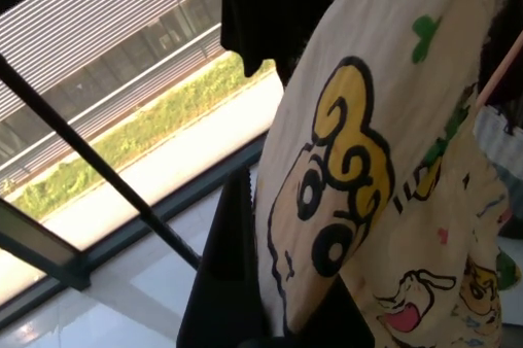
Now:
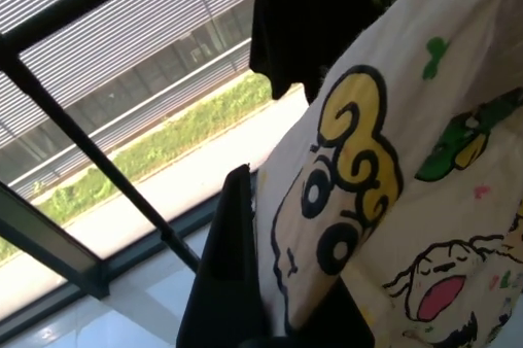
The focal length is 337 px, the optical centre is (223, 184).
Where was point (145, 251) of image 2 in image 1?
[124, 240]
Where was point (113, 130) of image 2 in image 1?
[84, 122]
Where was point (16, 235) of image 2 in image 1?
out of view
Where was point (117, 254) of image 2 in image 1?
[96, 245]
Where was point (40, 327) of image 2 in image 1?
[19, 325]
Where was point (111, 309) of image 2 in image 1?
[95, 301]
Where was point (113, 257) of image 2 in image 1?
[92, 248]
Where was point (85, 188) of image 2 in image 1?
[58, 184]
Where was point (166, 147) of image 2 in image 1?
[139, 138]
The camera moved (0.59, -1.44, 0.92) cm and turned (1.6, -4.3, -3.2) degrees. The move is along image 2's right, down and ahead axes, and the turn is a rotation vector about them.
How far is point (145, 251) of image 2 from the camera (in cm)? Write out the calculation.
Match in image 1: (124, 240)
Lens distortion: small
Without the rotation = (124, 240) rotated by (-1.6, 4.3, 3.2) degrees = (147, 244)
Parallax in y = 244 - 251 = -7 px, too small to triangulate
Depth: about 130.8 cm
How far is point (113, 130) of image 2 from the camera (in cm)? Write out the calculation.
Match in image 1: (84, 122)
Lens distortion: small
Without the rotation = (84, 122) rotated by (-1.6, 4.3, 3.2) degrees = (117, 127)
Parallax in x = 117 - 113 = 4 px, too small to triangulate
Depth: about 114.6 cm
